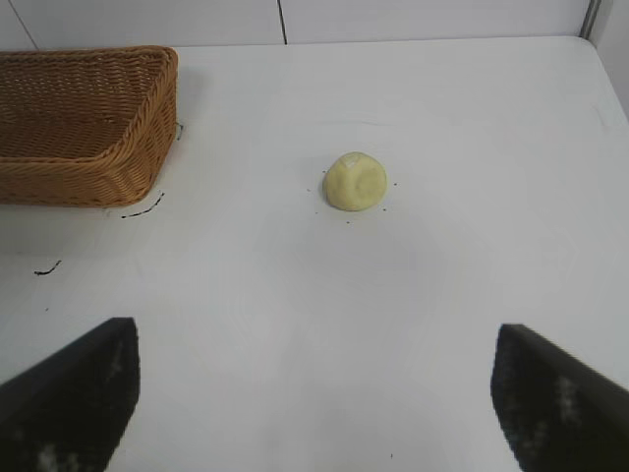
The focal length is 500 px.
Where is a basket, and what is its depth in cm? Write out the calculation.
Position in the image: (88, 117)
Opposite edges: (88, 51), (88, 206)
Apparent size = 206 - 51 = 155 px
Real size ≈ 17.5 cm
Distance = focal length · real size / apparent size = 500 · 17.5 / 155 = 56.5 cm
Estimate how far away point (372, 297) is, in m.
0.426
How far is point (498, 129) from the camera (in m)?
0.559
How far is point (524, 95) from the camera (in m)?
0.597
